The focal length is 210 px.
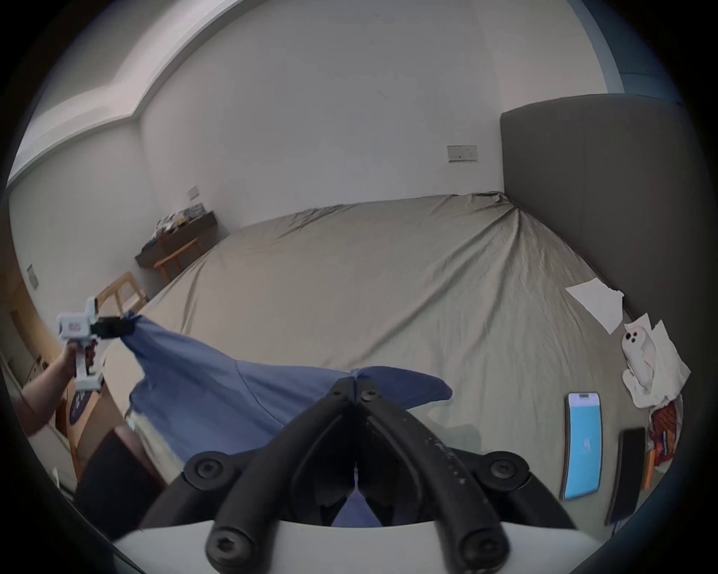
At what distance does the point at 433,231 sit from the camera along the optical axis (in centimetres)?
75.7

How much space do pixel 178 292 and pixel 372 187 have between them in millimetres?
1267

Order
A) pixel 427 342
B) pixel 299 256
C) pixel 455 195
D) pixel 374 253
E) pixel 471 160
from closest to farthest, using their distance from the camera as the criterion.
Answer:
pixel 427 342
pixel 374 253
pixel 299 256
pixel 471 160
pixel 455 195

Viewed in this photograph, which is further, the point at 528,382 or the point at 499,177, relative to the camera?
the point at 499,177

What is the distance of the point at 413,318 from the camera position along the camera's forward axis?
1.366 ft

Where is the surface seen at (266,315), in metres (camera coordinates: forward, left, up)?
(0.525, 0.246, -0.073)

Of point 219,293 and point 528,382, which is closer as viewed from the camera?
point 528,382

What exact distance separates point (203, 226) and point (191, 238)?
16.8 cm

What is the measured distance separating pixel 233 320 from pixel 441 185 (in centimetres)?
127.0

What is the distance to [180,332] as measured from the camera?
53.3cm

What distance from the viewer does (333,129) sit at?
1.06 m

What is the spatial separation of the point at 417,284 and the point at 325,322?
23.6cm

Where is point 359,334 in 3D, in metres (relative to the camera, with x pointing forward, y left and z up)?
(0.410, 0.000, -0.092)

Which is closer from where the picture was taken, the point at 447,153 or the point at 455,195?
the point at 447,153

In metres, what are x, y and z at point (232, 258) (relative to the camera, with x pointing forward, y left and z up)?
(1.001, 0.676, 0.156)

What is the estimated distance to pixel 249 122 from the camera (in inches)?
42.18

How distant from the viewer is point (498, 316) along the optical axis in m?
0.36

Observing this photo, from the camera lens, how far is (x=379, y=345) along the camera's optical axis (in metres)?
0.38

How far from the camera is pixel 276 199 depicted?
1.43 meters

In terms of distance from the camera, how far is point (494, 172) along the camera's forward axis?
0.99 metres

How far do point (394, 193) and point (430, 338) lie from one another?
1.12 m

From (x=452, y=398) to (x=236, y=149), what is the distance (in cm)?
186.8

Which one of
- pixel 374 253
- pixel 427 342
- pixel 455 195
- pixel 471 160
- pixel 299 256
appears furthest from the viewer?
pixel 455 195
